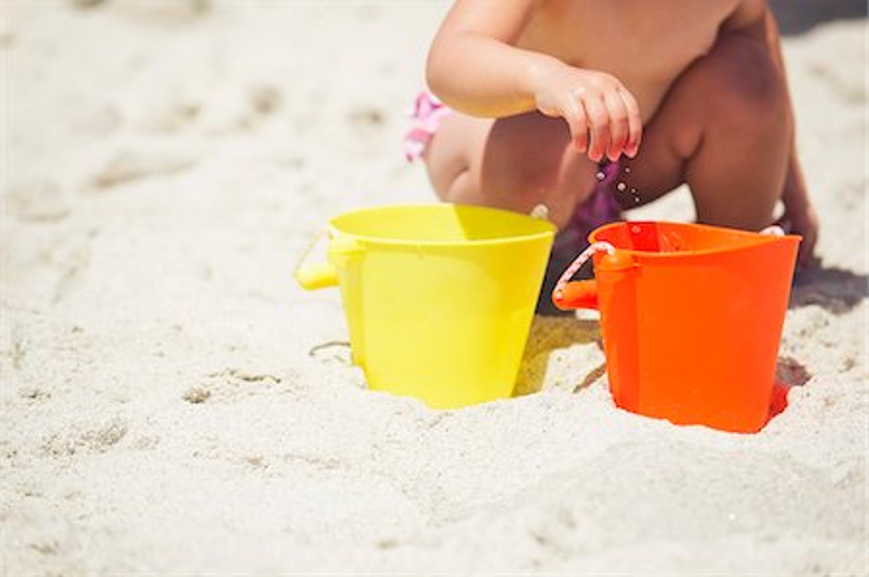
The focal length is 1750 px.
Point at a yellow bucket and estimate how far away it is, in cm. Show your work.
Position in the image: (437, 296)
Edge pixels: (300, 267), (530, 323)
Span in the image = √((530 − 300)² + (323 − 267)²) = 237 px
Real span ≈ 17.7 cm
Depth = focal length × real span ÷ span in the image = 1750 × 17.7 ÷ 237 = 130.7 cm
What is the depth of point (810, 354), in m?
1.400
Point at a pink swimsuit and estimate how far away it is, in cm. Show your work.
Position in the image: (584, 213)
Edge pixels: (412, 118), (620, 213)
Span in the image = √((620 − 412)² + (213 − 118)²) = 229 px
Real span ≈ 20.8 cm
Depth = focal length × real span ÷ span in the image = 1750 × 20.8 ÷ 229 = 159.0 cm
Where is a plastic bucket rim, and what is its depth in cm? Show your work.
Position in the image: (441, 244)
Edge pixels: (329, 226), (555, 230)
Span in the image = √((555 − 329)² + (230 − 226)²) = 226 px
Real span ≈ 16.7 cm
Depth = focal length × real span ÷ span in the image = 1750 × 16.7 ÷ 226 = 129.3 cm
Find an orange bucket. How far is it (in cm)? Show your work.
Position in the image: (688, 319)
Edge pixels: (597, 228), (769, 408)
Span in the image = √((769 − 597)² + (408 − 228)²) = 249 px
Real span ≈ 17.1 cm
Depth = focal length × real span ÷ span in the image = 1750 × 17.1 ÷ 249 = 120.2 cm
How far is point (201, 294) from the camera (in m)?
1.567
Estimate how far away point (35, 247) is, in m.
1.714
